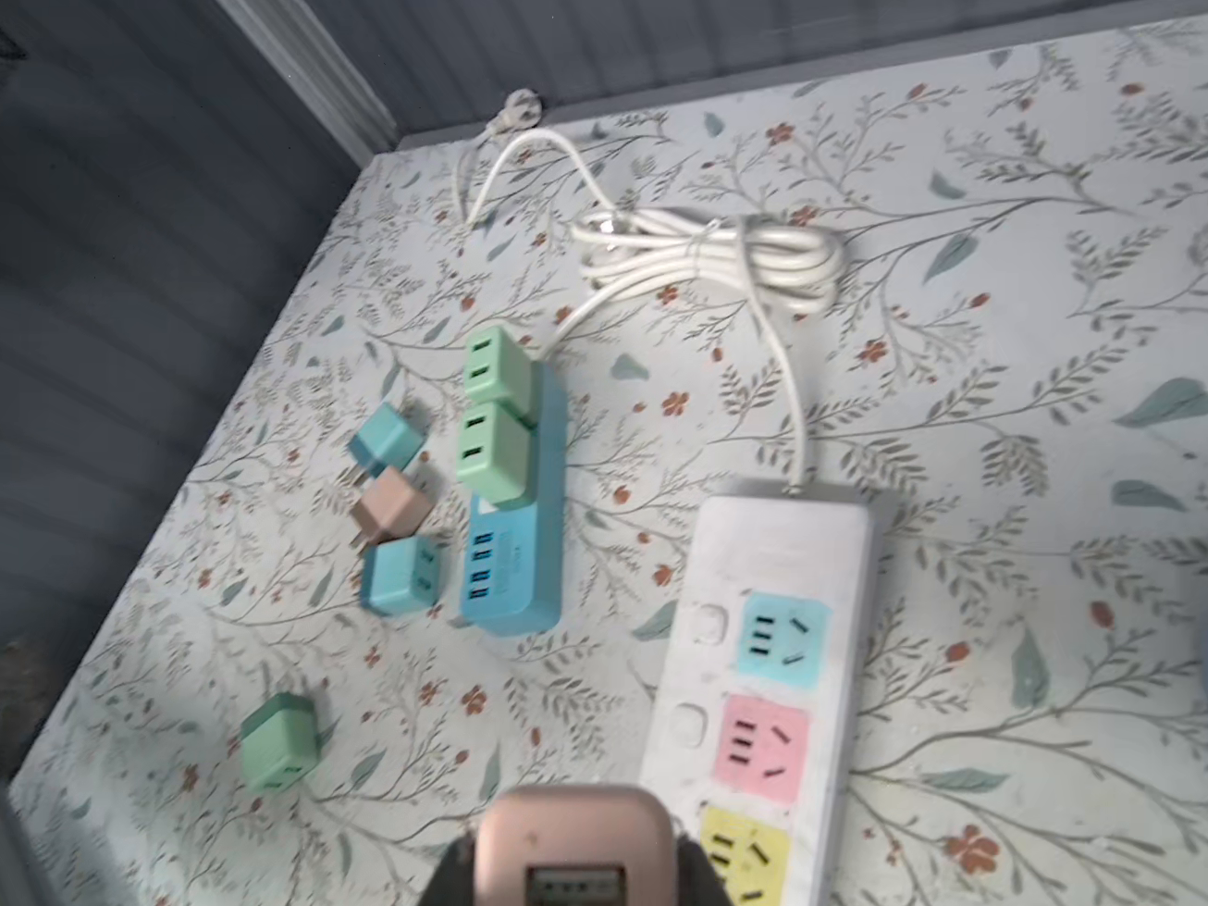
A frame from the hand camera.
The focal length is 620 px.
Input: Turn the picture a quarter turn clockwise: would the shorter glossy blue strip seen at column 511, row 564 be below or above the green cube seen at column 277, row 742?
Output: Below.
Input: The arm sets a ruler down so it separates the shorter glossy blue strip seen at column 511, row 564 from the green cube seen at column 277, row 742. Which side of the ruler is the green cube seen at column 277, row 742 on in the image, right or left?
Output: Left.
